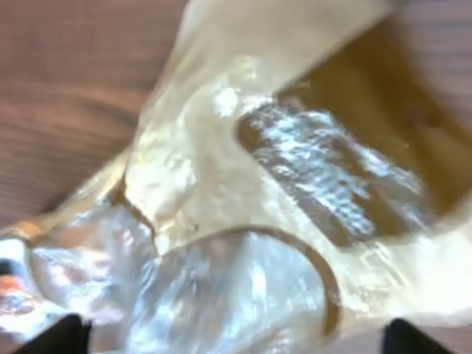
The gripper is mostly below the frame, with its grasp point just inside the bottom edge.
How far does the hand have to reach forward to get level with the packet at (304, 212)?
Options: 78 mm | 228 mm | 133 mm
78 mm
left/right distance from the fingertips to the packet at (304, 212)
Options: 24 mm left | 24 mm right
24 mm right
